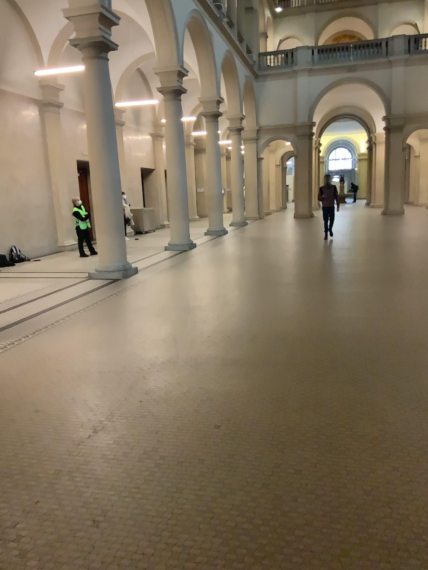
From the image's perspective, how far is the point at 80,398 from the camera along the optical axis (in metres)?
3.62

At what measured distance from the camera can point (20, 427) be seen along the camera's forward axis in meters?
3.21

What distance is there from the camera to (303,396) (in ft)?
11.4

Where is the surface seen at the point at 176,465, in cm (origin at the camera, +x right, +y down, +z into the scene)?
(-21, 106, 268)

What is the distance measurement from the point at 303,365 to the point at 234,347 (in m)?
0.77

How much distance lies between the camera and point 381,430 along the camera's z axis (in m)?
2.96

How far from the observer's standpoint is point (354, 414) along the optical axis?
3172mm

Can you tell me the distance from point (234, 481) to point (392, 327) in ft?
9.88

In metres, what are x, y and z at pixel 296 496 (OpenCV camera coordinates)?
(0.42, 1.09, 2.36)

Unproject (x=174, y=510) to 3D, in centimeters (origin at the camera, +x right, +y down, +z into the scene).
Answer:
(-19, 113, 230)

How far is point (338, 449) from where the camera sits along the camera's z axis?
2.76 meters

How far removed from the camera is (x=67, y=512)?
2.33 meters

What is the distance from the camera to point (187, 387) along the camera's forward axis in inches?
148

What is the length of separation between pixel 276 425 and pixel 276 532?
983mm

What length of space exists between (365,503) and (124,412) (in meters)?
1.75

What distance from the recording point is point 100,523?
223 centimetres
